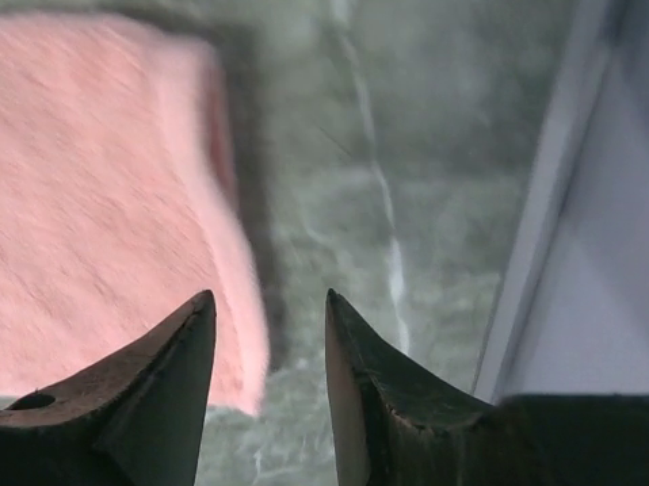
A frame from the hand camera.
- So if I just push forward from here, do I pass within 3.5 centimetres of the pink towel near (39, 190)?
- No
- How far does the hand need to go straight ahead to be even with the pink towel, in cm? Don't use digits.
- Five centimetres
